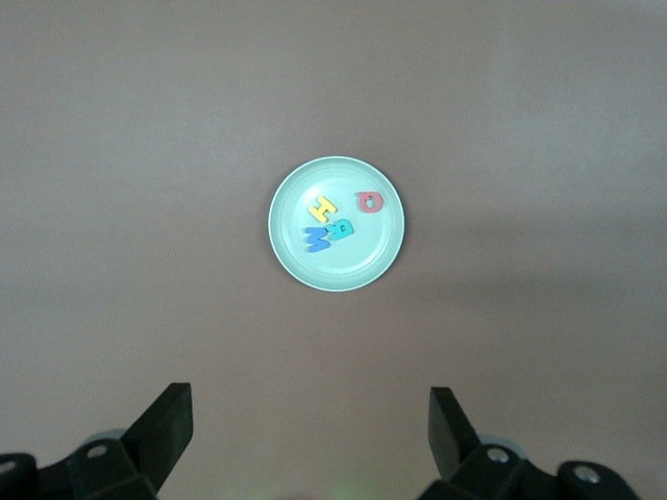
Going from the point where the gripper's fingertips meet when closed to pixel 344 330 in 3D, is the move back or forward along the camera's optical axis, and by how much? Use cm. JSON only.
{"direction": "forward", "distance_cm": 48.4}

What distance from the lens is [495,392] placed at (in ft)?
2.172

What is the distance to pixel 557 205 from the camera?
1.994ft

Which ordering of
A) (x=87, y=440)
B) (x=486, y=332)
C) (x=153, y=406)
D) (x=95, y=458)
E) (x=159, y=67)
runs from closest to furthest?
(x=95, y=458)
(x=153, y=406)
(x=159, y=67)
(x=486, y=332)
(x=87, y=440)

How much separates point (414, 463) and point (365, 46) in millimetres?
671

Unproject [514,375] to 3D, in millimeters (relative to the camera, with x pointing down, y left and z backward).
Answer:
(198, -290, -657)

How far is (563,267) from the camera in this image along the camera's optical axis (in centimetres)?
62.4

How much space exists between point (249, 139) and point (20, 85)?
1.133ft

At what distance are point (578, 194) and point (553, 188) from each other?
0.040 meters

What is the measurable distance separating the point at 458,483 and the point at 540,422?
69.9 centimetres

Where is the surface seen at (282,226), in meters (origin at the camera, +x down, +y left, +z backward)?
(-0.042, 0.081, -0.609)

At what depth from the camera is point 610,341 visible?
64.4 centimetres

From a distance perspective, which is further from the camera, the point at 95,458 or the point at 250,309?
the point at 250,309

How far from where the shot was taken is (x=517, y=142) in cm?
59.3

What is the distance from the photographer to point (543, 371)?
65.5 centimetres

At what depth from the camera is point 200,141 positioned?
60.1 cm

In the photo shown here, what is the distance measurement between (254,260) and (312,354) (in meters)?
0.178

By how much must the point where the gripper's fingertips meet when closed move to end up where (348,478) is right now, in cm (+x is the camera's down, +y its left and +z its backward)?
(32.6, -3.1, -53.0)

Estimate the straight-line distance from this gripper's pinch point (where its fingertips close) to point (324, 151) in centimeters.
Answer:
48.7

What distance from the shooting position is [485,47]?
0.571 metres

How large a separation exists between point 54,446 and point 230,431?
31.0cm

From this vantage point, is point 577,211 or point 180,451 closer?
point 180,451

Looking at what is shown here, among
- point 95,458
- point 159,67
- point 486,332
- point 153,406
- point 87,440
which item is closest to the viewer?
point 95,458

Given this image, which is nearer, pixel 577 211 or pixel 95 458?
pixel 95 458

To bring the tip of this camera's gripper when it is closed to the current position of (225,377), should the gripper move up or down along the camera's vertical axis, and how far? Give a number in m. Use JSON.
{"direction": "down", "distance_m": 0.142}

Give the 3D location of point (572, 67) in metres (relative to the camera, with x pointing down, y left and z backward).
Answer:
(-0.269, -0.338, -0.574)

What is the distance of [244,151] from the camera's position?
0.603 metres
